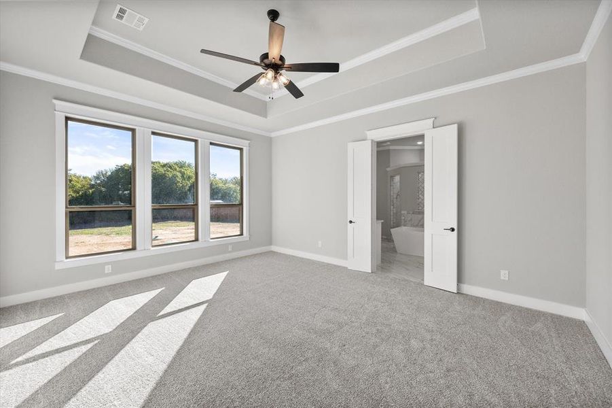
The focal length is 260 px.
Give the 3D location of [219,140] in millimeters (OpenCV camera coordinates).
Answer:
(-1715, -1263, 5156)

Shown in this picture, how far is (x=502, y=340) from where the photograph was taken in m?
2.35

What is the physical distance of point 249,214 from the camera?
5.76 meters

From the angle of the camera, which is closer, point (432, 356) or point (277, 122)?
point (432, 356)

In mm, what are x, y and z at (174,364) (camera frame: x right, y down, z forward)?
(-1028, 1248, 2023)

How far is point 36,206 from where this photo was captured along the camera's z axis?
323cm

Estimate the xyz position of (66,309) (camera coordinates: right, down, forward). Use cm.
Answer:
(-276, 122, 299)

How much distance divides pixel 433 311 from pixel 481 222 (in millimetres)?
1375

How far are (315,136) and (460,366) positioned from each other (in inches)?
172

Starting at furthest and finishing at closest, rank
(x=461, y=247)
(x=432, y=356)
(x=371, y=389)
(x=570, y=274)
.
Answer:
1. (x=461, y=247)
2. (x=570, y=274)
3. (x=432, y=356)
4. (x=371, y=389)

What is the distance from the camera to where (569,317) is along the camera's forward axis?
278 cm

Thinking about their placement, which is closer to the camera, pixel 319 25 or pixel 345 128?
pixel 319 25

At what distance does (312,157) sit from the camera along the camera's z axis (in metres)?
5.38

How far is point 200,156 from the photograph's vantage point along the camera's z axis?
489cm

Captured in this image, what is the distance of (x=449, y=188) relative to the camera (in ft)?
11.7

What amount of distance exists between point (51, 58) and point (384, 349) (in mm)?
4572

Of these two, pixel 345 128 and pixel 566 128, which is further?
pixel 345 128

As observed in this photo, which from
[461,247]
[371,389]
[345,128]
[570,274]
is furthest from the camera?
[345,128]

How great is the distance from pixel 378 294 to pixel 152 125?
14.2 feet

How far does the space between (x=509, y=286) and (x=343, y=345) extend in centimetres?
236

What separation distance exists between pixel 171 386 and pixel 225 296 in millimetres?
1630

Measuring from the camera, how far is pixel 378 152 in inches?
326

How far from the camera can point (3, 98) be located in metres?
3.01
